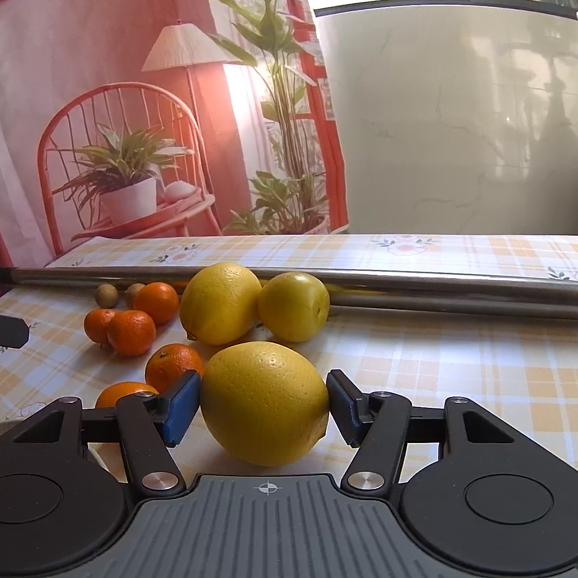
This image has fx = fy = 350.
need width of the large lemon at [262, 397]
About 47 millimeters across.

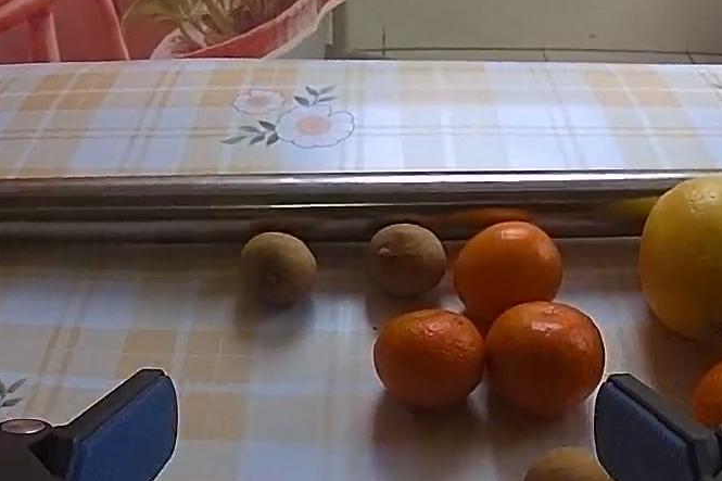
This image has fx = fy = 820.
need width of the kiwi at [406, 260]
About 28 millimeters across.

